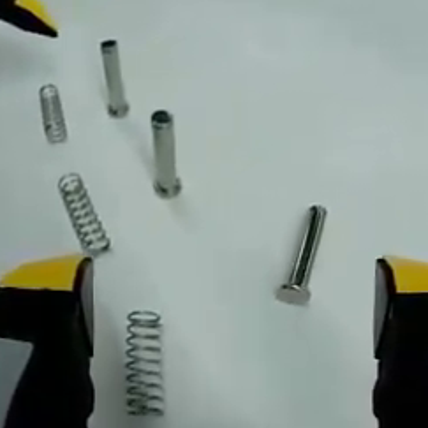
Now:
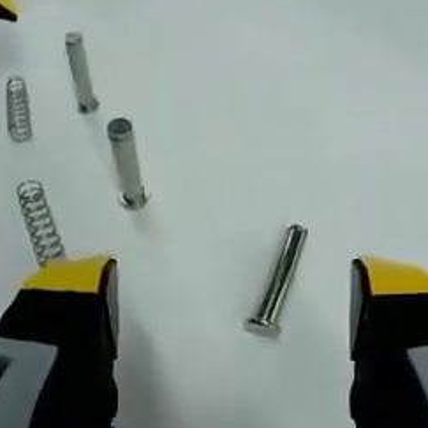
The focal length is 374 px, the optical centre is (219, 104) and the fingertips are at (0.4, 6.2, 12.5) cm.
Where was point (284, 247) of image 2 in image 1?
[307, 223]
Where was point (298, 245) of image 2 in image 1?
[319, 222]
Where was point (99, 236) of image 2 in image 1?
[137, 222]
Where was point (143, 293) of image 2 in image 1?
[178, 270]
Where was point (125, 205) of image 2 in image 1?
[161, 194]
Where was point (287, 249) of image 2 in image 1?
[310, 225]
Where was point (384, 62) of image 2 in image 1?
[387, 71]
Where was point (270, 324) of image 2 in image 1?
[301, 289]
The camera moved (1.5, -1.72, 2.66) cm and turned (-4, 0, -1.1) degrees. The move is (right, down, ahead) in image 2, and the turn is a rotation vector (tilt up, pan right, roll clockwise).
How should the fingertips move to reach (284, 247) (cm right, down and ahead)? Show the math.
Match in image 1: (307, 223)
Lens distortion: large, but it has little effect on this depth
Corrected for the turn = (307, 223) rotated by (4, 0, 1.1) degrees = (303, 196)
Shift in y = 196 - 247 = -51 px
Pixels from centre = 196 - 104 = 92 px
Depth = (focal length × move down - pixels from centre × move ahead) / shift = (374 × (-1.72) - 92 × 2.66) / (-51) = (-643.28 - 244.72) / (-51) = -888 / (-51) = 17.4 cm
Right of the camera ≈ 3.2 cm
Down from the camera ≈ 7.1 cm
Offset = (right, down, depth) - fingertips = (3.2, 7.1, 17.4) - (0.4, 6.2, 12.5) = (2.8, 0.9, 4.9) cm
Is that point where the fingertips would close? no
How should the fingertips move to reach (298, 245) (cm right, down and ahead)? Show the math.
Match in image 1: (319, 222)
Lens distortion: large, but it has little effect on this depth
Corrected for the turn = (319, 222) rotated by (4, 0, 1.1) degrees = (315, 196)
Shift in y = 196 - 245 = -49 px
Pixels from centre = 196 - 104 = 92 px
Depth = (focal length × move down - pixels from centre × move ahead) / shift = (374 × (-1.72) - 92 × 2.66) / (-49) = (-643.28 - 244.72) / (-49) = -888 / (-49) = 18.1 cm
Right of the camera ≈ 4.1 cm
Down from the camera ≈ 7.3 cm
Offset = (right, down, depth) - fingertips = (4.1, 7.3, 18.1) - (0.4, 6.2, 12.5) = (3.7, 1.1, 5.6) cm
Is that point where the fingertips would close? no
